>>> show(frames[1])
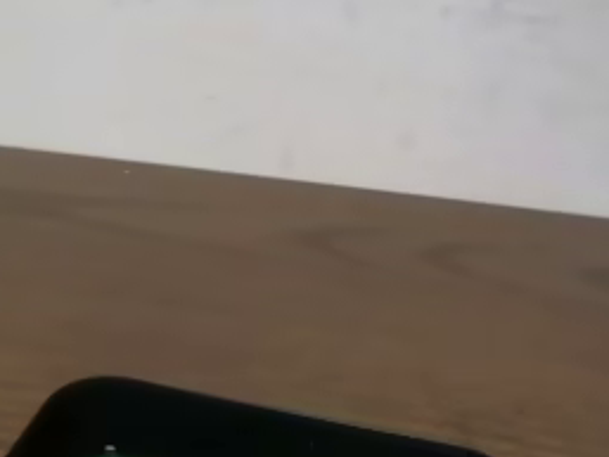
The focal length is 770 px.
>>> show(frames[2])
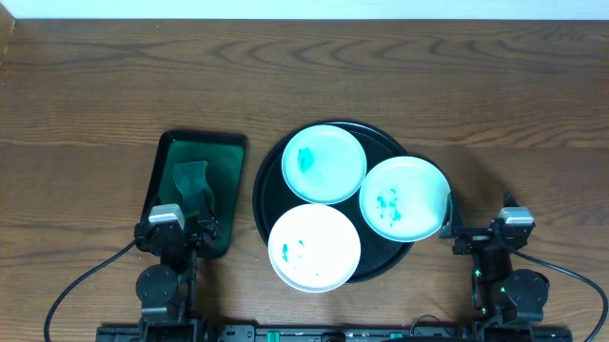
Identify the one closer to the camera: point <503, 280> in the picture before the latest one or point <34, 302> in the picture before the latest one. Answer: Point <34, 302> in the picture before the latest one sits closer.
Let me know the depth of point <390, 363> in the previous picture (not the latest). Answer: Around 41 centimetres.
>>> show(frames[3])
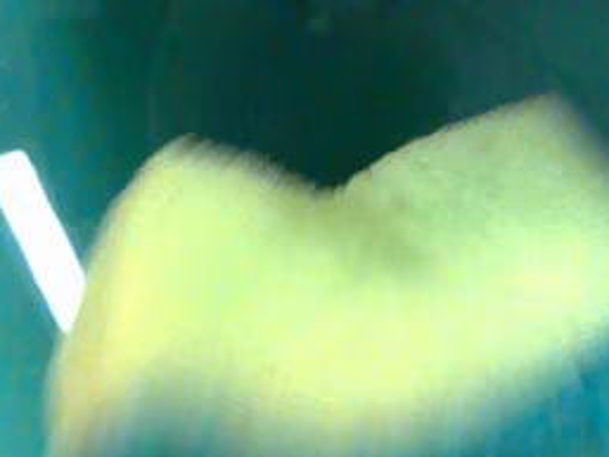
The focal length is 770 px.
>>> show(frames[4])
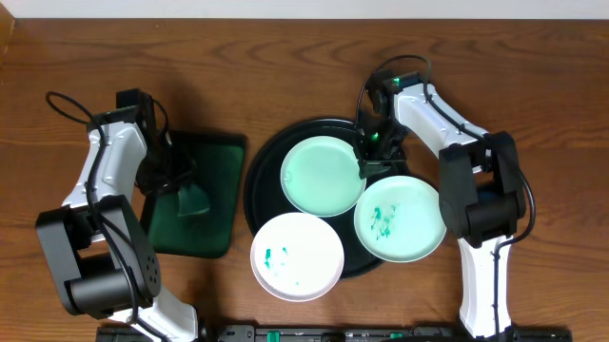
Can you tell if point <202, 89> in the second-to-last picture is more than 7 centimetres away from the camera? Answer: Yes.
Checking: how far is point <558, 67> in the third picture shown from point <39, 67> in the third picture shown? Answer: About 8 centimetres, straight-line.
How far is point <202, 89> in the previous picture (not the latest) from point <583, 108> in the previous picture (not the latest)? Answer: Roughly 6 centimetres.
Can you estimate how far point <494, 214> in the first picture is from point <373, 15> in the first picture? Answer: roughly 17 centimetres
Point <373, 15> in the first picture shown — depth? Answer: It's roughly 55 centimetres from the lens.
